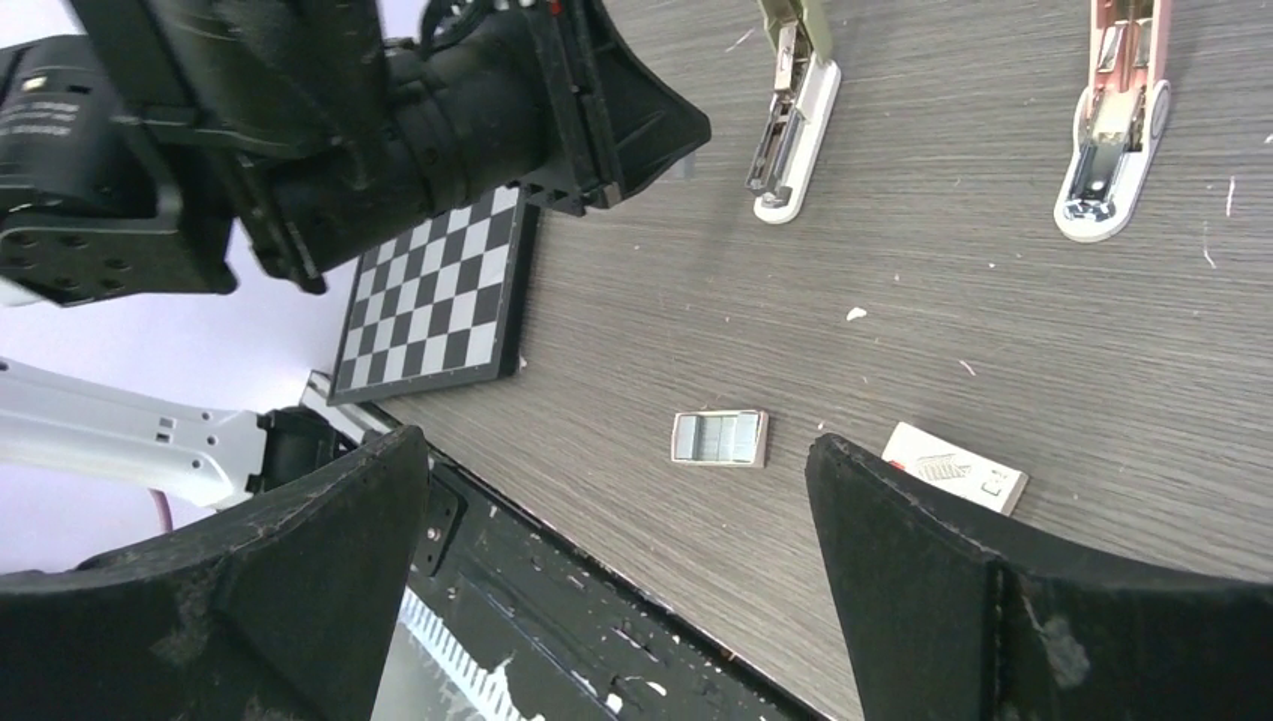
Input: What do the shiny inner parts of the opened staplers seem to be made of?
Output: They seem to be made of metal.
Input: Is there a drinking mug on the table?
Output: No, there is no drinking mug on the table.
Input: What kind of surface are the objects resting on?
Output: They are resting on a grey tabletop with a wood-grain look.
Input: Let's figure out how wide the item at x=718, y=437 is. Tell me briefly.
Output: roughly 0.032 metres
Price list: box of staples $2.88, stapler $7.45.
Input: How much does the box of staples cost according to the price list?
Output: The box of staples costs $2.88.
